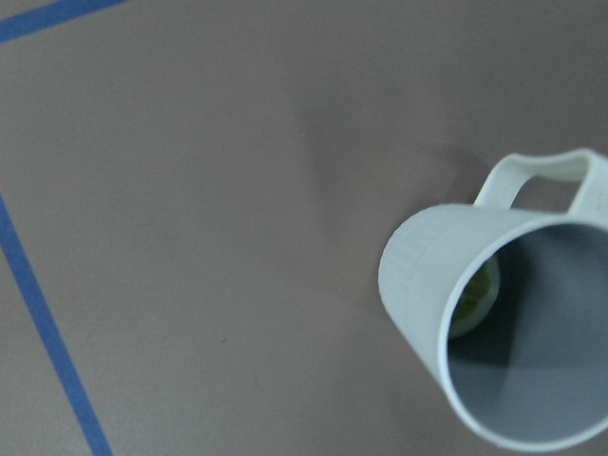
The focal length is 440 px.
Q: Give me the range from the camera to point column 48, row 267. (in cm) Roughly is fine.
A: 23 centimeters.
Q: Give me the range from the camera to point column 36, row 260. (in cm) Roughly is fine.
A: 23 centimeters.
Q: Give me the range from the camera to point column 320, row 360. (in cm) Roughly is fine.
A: 25 centimeters.
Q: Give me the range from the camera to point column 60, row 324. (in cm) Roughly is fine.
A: 23 centimeters.
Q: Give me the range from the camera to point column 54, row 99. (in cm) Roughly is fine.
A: 22 centimeters.
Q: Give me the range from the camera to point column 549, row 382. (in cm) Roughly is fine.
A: 19 centimeters.
